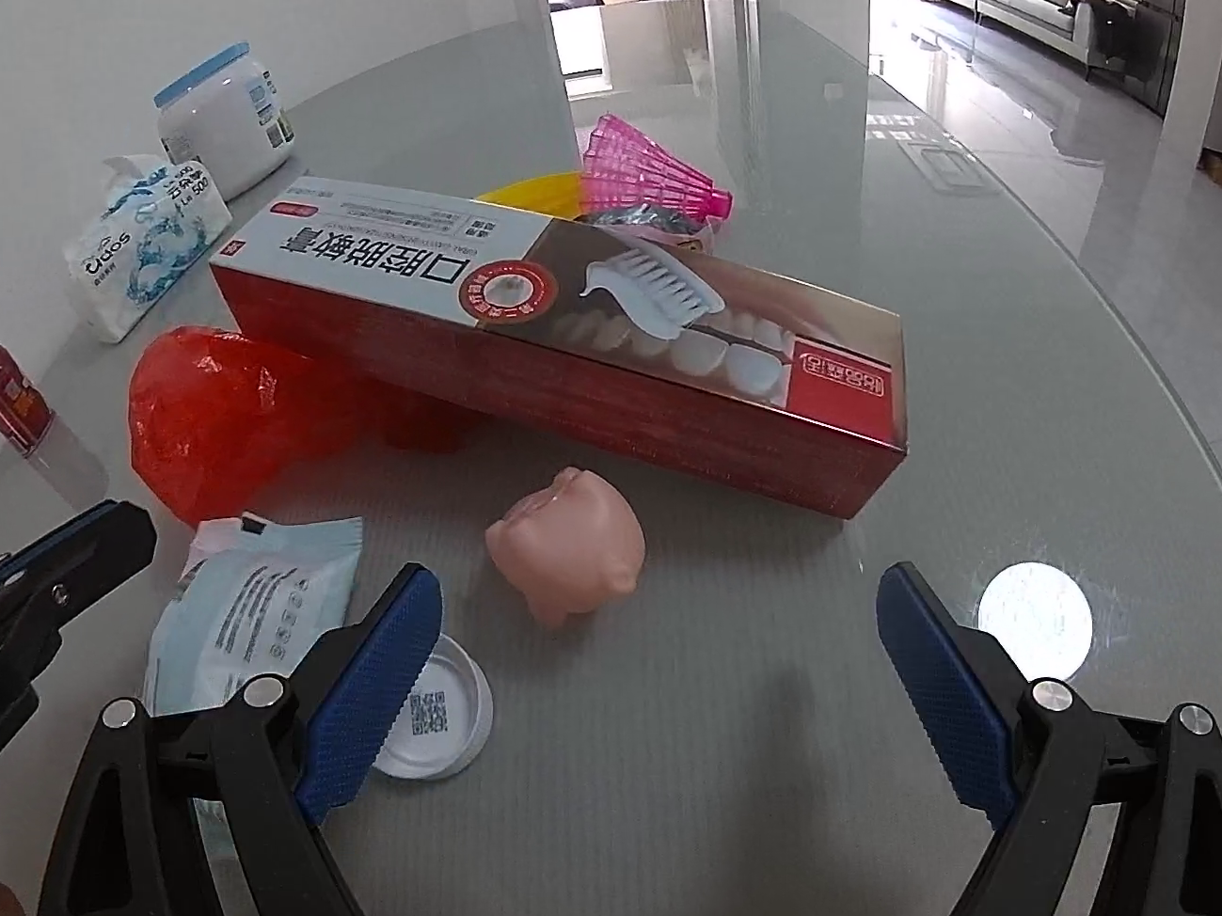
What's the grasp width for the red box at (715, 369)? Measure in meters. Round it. That'd be about 0.06 meters.
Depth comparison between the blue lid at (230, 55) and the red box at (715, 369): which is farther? The farther one is the blue lid.
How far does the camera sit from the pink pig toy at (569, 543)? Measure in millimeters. Roughly 120 millimeters.
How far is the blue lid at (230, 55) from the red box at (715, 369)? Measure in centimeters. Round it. My estimate is 63 centimeters.
